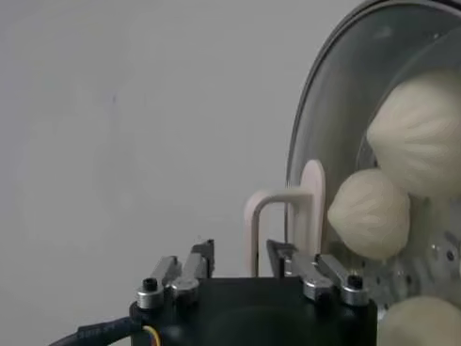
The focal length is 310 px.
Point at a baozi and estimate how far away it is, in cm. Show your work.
Location: (434, 142)
Opposite edges: (433, 72), (433, 196)
Size in the image = 196 - 72 = 124 px
Actual size ≈ 7.3 cm
Depth = focal length · actual size / size in the image = 310 · 7.3 / 124 = 18.2 cm
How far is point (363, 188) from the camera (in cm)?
25.2
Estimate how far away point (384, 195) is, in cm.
24.3
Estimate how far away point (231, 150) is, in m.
0.51
